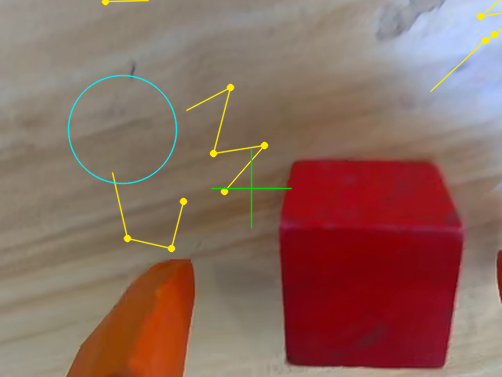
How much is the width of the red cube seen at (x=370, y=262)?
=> 3.8 centimeters.
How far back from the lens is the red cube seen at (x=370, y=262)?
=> 11.1 centimeters.
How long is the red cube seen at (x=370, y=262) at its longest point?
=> 5.4 centimeters.
